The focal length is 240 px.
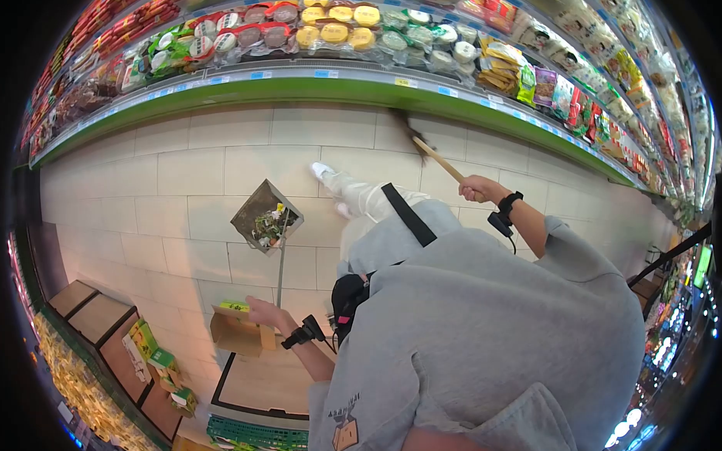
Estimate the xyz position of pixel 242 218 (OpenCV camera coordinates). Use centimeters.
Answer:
(-54.4, -3.1, 99.5)

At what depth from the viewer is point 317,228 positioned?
1.41m

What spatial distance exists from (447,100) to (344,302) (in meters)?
1.15

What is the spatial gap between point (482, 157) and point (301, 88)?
47.28 inches

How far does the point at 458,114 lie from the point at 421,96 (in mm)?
263

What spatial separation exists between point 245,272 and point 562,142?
235.3cm

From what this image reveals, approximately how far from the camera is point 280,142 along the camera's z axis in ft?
4.25

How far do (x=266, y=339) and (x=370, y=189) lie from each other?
1.33 m

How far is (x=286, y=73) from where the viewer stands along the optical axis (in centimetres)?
80.6

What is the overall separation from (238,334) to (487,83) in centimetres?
210.3

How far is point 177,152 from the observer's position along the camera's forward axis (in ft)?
4.03

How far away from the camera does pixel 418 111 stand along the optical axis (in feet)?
3.98

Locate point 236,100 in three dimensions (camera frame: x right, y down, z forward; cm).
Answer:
(-63.9, -63.7, 97.5)

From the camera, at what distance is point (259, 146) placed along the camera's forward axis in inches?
50.50

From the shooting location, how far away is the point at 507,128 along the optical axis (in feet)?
3.99

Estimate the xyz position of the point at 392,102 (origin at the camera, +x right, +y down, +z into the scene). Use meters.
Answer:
(0.166, -0.667, 1.162)

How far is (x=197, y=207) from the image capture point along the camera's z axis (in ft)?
4.27

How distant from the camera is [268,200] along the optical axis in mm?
1015
